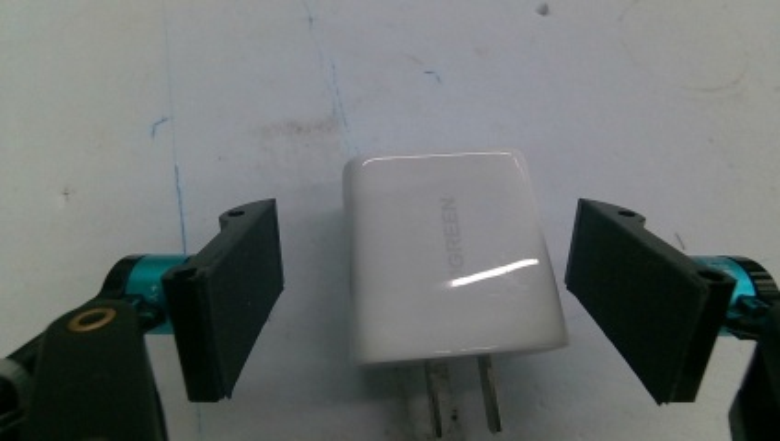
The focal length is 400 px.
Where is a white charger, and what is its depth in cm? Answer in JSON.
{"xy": [457, 291], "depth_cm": 8.4}
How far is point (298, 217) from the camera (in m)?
0.12
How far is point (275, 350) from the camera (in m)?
0.10
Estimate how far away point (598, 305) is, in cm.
8.5
